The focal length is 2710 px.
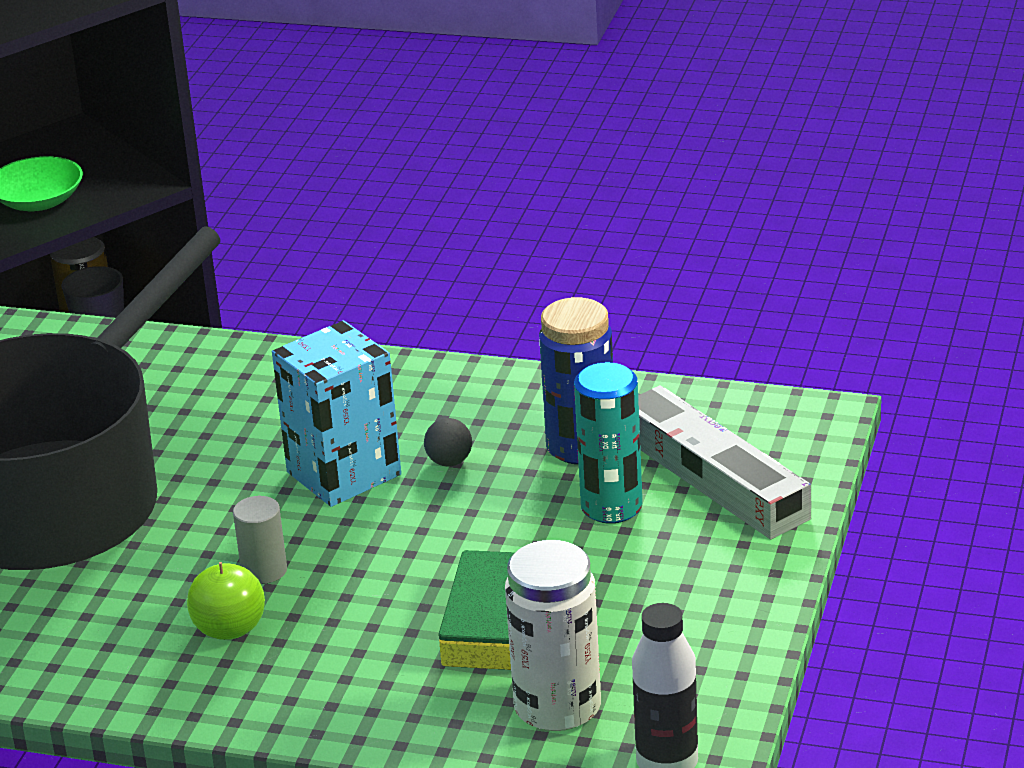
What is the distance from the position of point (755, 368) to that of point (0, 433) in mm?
1812

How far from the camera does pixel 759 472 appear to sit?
229.7 centimetres

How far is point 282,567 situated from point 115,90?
1.40 meters

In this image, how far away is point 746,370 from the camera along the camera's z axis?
4051 millimetres

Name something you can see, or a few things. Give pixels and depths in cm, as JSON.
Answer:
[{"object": "jar", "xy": [553, 635], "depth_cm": 203.0}]

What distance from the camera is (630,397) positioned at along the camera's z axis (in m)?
2.25

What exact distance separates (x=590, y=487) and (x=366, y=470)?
205mm

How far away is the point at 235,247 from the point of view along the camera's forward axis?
445.5 centimetres

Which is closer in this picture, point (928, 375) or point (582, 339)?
point (582, 339)

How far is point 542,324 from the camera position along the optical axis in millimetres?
2332

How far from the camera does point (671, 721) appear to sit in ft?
6.58

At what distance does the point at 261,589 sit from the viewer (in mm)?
2200

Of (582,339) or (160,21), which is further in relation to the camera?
(160,21)

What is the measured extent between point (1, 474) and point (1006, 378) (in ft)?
6.86

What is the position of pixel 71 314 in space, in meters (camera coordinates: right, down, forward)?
(-0.432, -0.068, 2.659)

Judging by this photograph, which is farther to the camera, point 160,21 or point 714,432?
point 160,21

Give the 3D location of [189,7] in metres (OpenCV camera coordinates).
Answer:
(-0.619, -0.723, 5.206)

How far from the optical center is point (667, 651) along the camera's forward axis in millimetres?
1978
